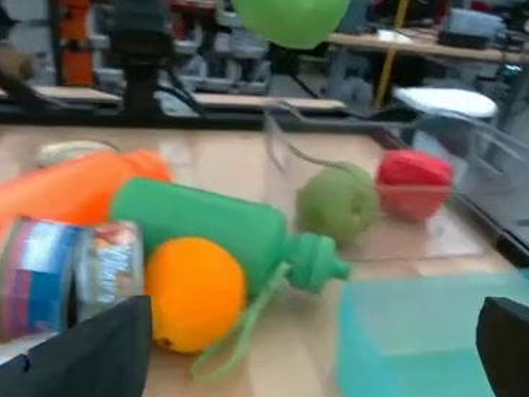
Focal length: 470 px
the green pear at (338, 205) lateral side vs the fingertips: right
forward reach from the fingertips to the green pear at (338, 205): 302 mm
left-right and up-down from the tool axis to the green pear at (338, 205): right by 51 mm / down by 65 mm
